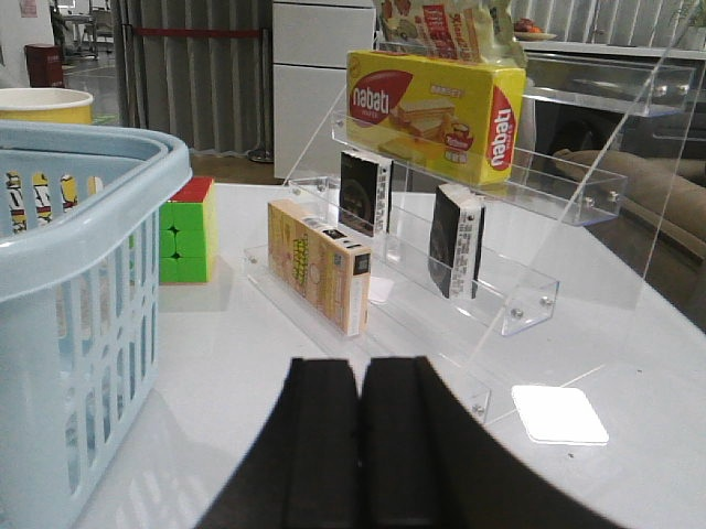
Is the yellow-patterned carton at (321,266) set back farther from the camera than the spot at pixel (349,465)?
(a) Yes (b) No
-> (a) Yes
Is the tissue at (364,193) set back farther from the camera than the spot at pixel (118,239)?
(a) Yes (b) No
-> (a) Yes
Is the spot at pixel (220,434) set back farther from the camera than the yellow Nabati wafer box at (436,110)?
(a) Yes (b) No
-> (b) No
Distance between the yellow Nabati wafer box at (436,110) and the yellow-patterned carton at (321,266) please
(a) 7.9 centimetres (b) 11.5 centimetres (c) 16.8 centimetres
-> (c) 16.8 centimetres
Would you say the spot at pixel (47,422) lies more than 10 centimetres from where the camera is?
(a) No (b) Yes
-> (b) Yes
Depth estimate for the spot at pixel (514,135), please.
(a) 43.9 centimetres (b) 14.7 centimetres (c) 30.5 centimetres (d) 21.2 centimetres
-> (a) 43.9 centimetres
